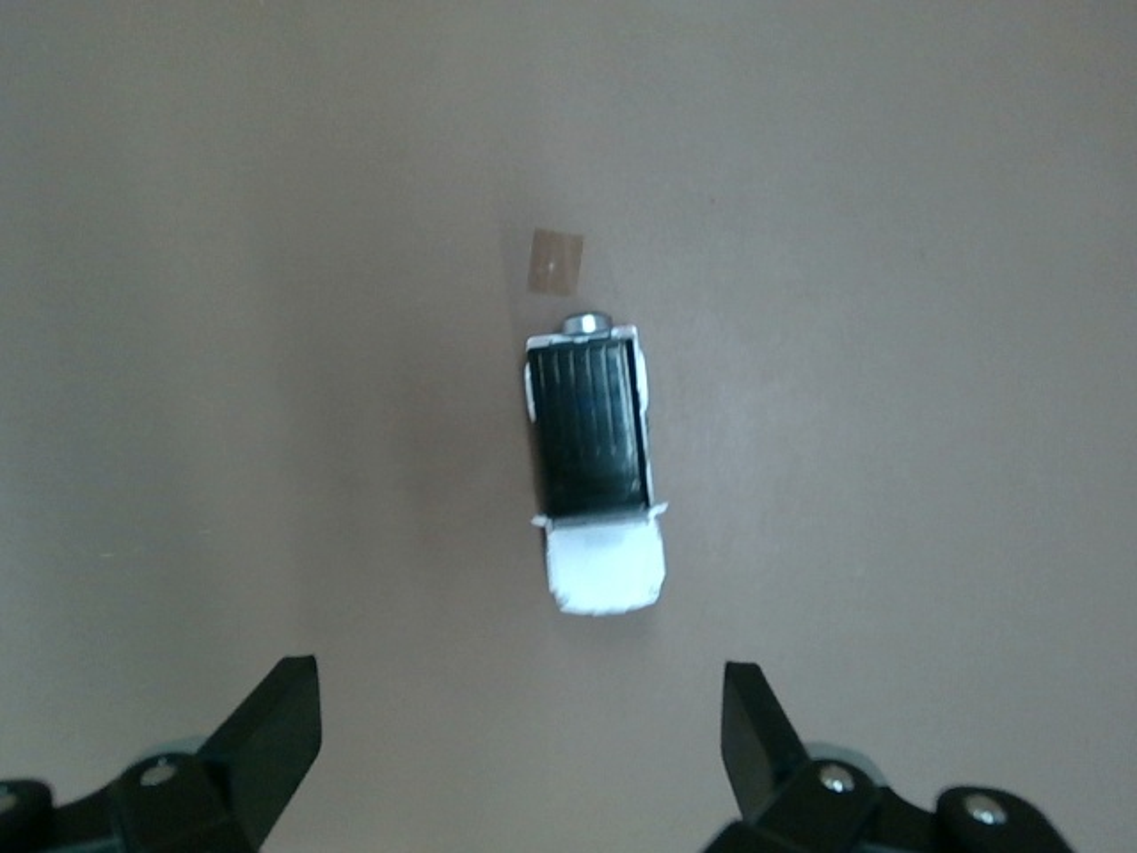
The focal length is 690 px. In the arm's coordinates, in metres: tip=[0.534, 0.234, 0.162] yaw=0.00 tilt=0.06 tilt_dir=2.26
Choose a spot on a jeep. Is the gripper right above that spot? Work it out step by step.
Jeep: pixel (596, 471)
Where the gripper would land: (558, 542)
Offset right in the image ≈ 0.016 m
Offset up in the image ≈ 0.034 m
Image right, in the arm's axes = (cos(yaw), sin(yaw)) = (cos(0.00), sin(0.00)) = (1.000, 0.000)
Image up, in the arm's axes = (-sin(yaw), cos(yaw)) = (0.000, 1.000)
Move = offset right × image right + offset up × image up = 0.016 × (1.000, 0.000) + 0.034 × (0.000, 1.000) = (0.016, 0.034) m
Goal = tip + move = (0.534, 0.234) + (0.016, 0.034) = (0.550, 0.268) m
Length of the move = √(0.016² + 0.034²) = 0.038 m
Lined up (within 0.02 m)? 0.038 ≥ 0.02, so no
